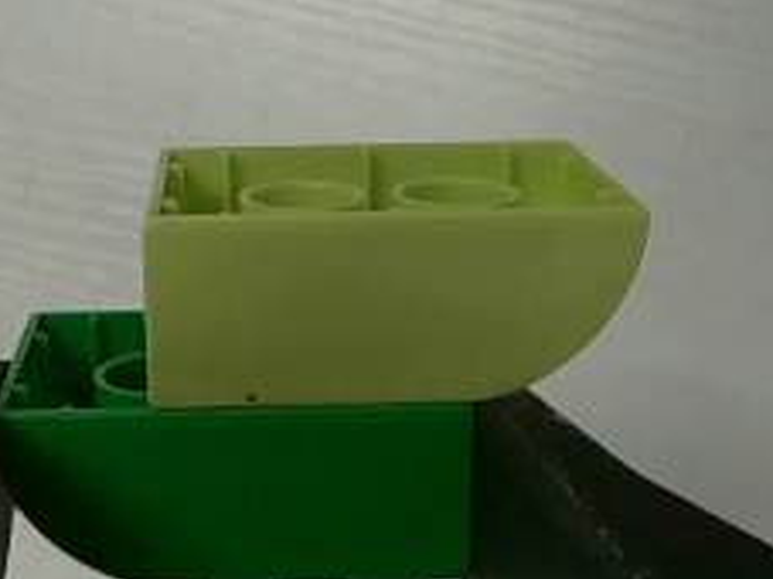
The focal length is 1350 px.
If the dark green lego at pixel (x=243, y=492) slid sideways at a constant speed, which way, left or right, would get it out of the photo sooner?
Left
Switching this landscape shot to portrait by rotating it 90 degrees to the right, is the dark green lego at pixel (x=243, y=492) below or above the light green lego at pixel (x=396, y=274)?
Above
